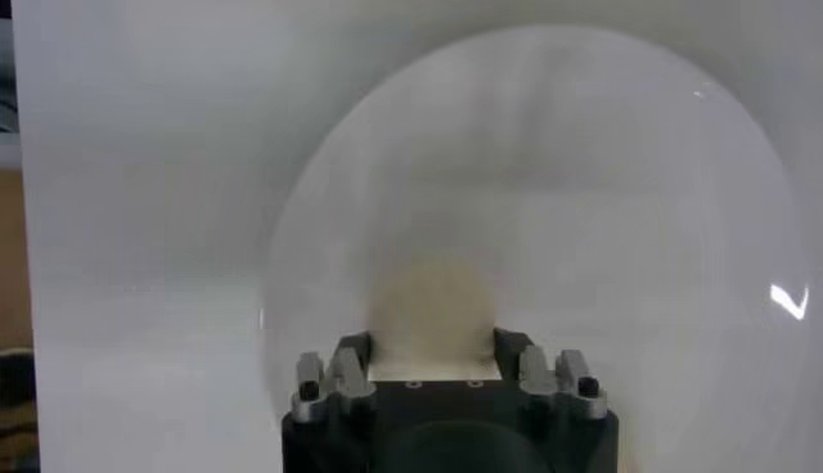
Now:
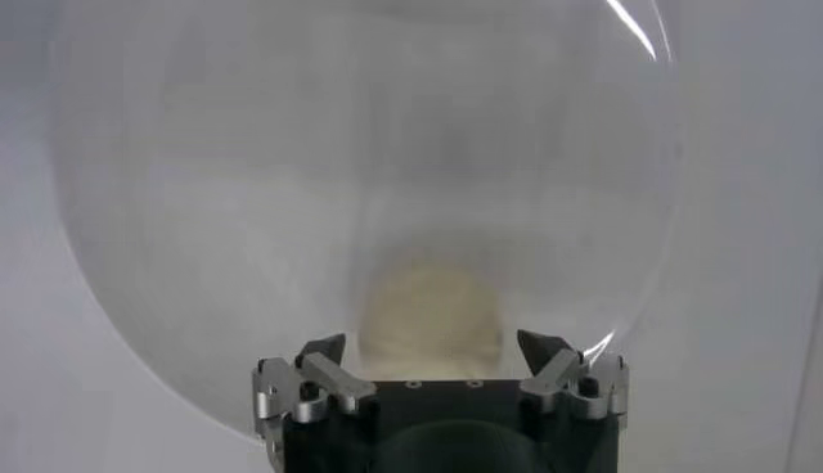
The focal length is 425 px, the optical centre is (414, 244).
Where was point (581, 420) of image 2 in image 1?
on the gripper
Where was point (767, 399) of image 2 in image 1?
out of view
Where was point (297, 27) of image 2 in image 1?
[452, 210]
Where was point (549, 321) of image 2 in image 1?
[673, 451]
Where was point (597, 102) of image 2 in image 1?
[717, 252]
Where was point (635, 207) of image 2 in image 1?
[754, 343]
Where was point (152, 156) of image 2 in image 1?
[330, 329]
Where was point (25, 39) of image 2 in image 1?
[230, 237]
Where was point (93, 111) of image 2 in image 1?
[284, 296]
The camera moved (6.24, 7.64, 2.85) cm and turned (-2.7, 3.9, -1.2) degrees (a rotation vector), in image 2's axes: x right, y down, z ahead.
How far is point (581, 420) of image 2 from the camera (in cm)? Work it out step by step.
In image 1: it moves with the camera, so can't triangulate
Depth by eye ≈ 14.4 cm
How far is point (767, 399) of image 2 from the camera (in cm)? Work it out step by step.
In image 1: out of view, so can't triangulate
Depth by eye ≈ 31.0 cm
